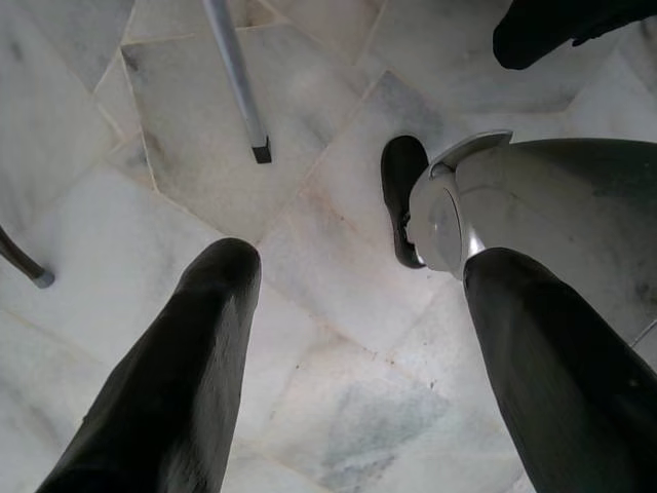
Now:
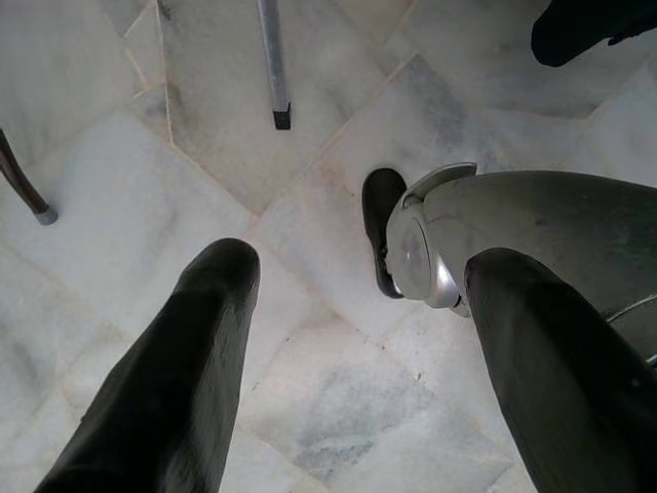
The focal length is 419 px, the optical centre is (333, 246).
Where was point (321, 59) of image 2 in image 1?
[293, 88]
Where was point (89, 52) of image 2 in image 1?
[62, 113]
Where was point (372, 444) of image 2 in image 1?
[394, 456]
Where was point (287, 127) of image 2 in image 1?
[269, 161]
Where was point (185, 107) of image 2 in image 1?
[164, 154]
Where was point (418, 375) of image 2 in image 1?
[430, 384]
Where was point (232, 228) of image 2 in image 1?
hidden
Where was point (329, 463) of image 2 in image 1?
[354, 481]
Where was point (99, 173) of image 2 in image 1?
[89, 229]
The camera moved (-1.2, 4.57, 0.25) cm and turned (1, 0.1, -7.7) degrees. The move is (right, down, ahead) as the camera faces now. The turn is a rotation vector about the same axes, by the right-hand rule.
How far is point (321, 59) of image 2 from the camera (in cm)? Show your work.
Same point in image 1: (293, 88)
Lens distortion: small
Corrected for the turn = (293, 88) rotated by (-1, -0.1, 7.7) degrees = (313, 92)
Disparity in y = 92 - 59 = 33 px
Pixels from centre = 92 - 246 = -154 px
Depth = (focal length · move down - pixels from centre · move ahead) / disparity = (419 · 4.57 - (-154) · 0.25) / 33 = (1914.83 - (-38.5)) / 33 = 1953.33 / 33 = 59.2 cm
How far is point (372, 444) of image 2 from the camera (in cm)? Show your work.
Same point in image 1: (394, 456)
Lens distortion: small
Corrected for the turn = (394, 456) rotated by (-1, -0.1, 7.7) degrees = (364, 471)
Disparity in y = 471 - 444 = 27 px
Pixels from centre = 471 - 246 = 225 px
Depth = (focal length · move down - pixels from centre · move ahead) / disparity = (419 · 4.57 - 225 · 0.25) / 27 = (1914.83 - 56.25) / 27 = 1858.58 / 27 = 68.8 cm
